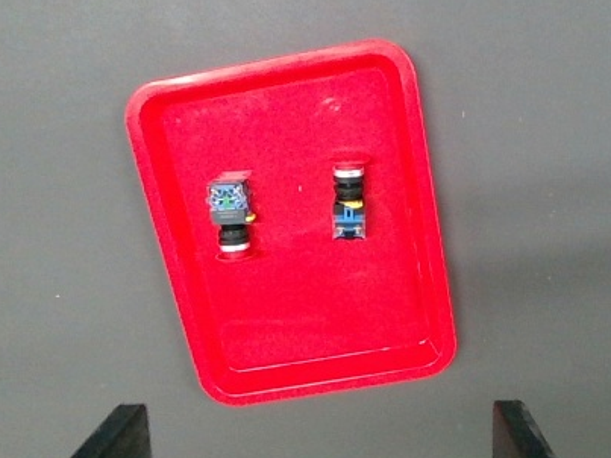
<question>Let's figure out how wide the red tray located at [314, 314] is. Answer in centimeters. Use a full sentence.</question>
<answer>From the image, the width of the red tray located at [314, 314] is estimated at 26.4 centimeters.</answer>
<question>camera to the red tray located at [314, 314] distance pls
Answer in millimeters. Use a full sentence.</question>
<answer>The red tray located at [314, 314] has a depth from the camera of 608 millimeters.</answer>
